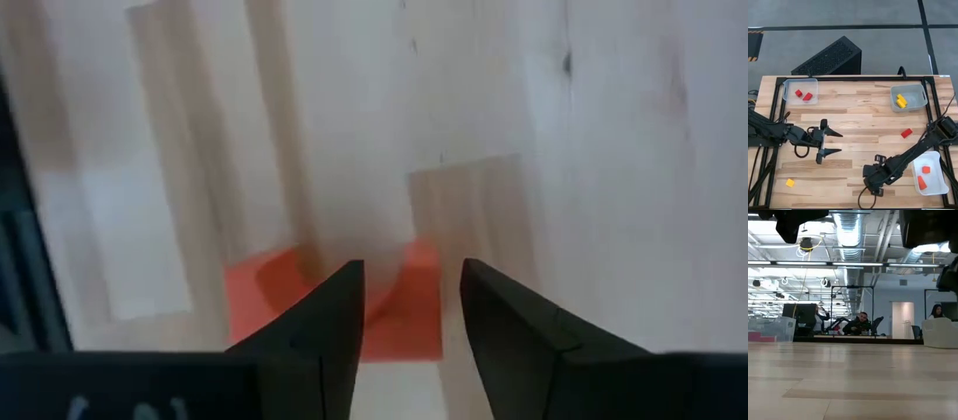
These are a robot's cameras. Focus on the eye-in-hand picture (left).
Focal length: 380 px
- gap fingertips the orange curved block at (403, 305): 1.0 centimetres
